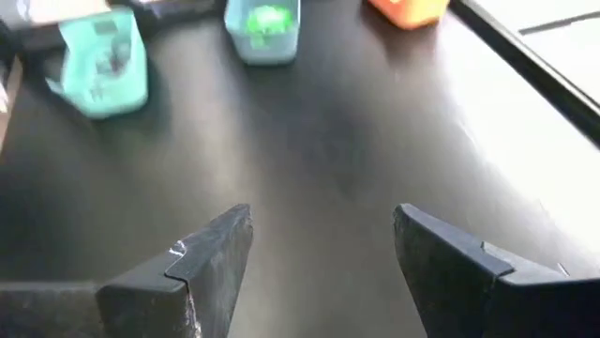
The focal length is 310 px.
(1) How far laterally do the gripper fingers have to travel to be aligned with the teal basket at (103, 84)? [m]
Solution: left 0.254 meters
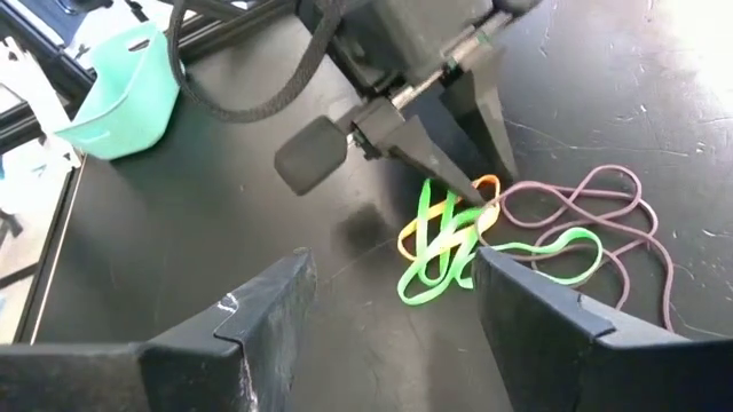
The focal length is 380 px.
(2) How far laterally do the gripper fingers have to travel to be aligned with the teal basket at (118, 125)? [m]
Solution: left 0.246 meters
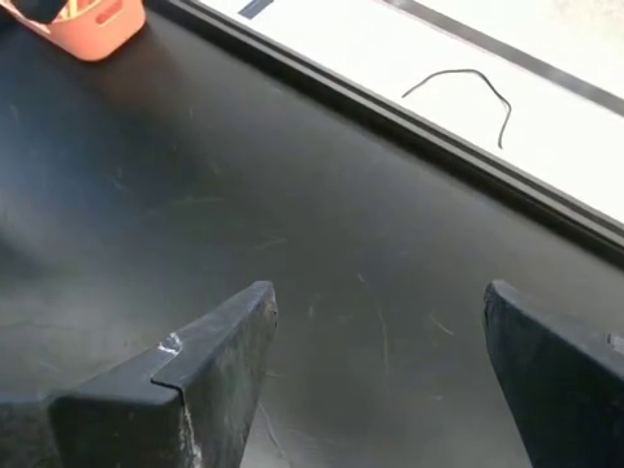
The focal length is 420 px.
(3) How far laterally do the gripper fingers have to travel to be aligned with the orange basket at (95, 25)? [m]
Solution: left 0.254 meters
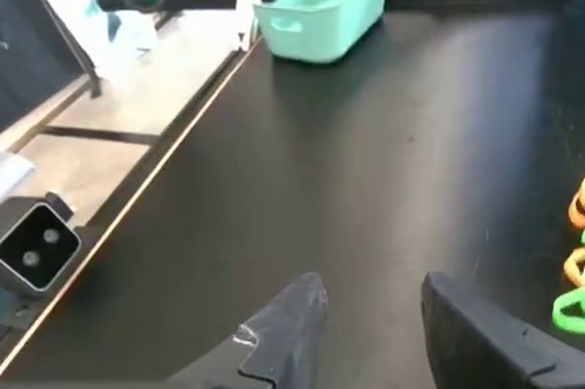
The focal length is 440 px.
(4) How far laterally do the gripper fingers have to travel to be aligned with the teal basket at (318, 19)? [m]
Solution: left 0.031 meters
